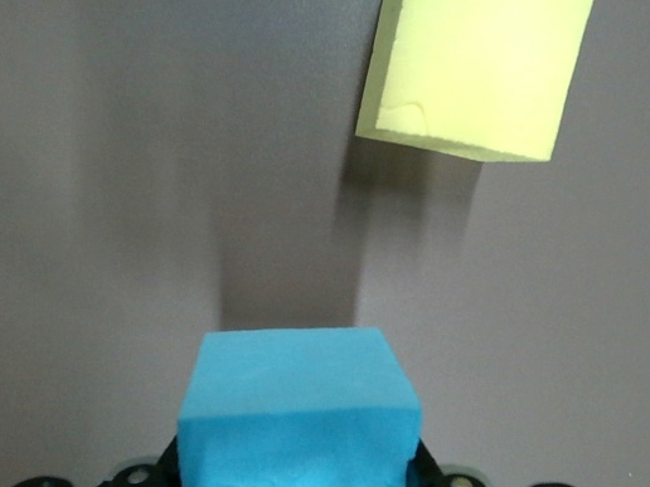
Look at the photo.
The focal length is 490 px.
(1) How far is pixel column 544, row 42 from pixel column 199, row 422, in centimetres? Reply in plain English.
Solution: Looks like 15.0 centimetres.
(2) Given pixel column 567, row 207 and pixel column 544, row 42, return the one closer to the camera. Reply in plain English.
Solution: Pixel column 544, row 42 is nearer.
(3) Compute the depth of pixel column 8, row 298 in camera coordinates. Use centimetres. Reply in plain English.
Solution: 21.7 centimetres.
(4) what is distance of pixel column 72, row 205 to the camera
Use centimetres. Reply in plain English.
Solution: Roughly 21.2 centimetres from the viewpoint.
(5) How much distance separates the camera from pixel column 199, row 422, in centimetres? Reply in plain English.
Solution: Pixel column 199, row 422 sits about 11.2 centimetres away.
(6) Estimate the distance from the camera to pixel column 237, row 195. Use centimetres. Reply in plain English.
Solution: Depth: 21.6 centimetres.
(7) Tell me how far into the scene pixel column 98, row 74 sits, measured from the camera. Use centimetres. Reply in plain English.
Solution: Depth: 20.4 centimetres.
